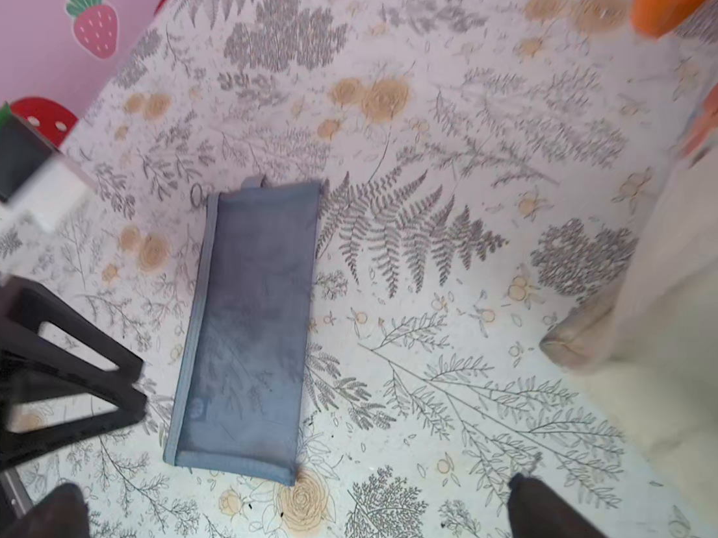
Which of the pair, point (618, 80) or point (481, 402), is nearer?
point (481, 402)

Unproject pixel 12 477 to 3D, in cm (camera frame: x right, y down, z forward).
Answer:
(-33.0, 18.7, 37.5)

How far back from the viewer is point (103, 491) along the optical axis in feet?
1.137

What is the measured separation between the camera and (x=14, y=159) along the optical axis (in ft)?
0.530

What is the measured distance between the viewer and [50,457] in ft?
1.217

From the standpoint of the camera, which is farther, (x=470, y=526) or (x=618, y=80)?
(x=618, y=80)

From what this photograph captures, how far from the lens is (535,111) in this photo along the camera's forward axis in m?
0.356

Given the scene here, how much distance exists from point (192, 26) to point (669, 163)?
50.2 centimetres

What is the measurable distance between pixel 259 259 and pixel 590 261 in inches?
9.75

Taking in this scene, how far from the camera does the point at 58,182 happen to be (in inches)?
6.63

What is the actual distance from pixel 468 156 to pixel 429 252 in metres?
0.081

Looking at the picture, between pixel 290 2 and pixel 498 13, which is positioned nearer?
pixel 498 13

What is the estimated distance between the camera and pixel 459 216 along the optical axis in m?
0.345

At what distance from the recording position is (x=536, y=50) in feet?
1.224

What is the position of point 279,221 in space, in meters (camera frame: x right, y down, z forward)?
(-0.074, -0.040, 0.388)

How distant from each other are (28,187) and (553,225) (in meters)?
0.315

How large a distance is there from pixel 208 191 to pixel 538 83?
30.3 centimetres

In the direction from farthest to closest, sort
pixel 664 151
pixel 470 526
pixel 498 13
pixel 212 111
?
pixel 212 111 → pixel 498 13 → pixel 664 151 → pixel 470 526

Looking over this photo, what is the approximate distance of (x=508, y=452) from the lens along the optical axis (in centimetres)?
28.8

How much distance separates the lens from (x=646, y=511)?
0.265 metres

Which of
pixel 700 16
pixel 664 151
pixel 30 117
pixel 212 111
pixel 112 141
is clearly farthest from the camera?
pixel 30 117

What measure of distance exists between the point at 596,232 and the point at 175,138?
0.404m

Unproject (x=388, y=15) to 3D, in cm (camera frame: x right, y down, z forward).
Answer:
(2.6, -23.0, 43.0)
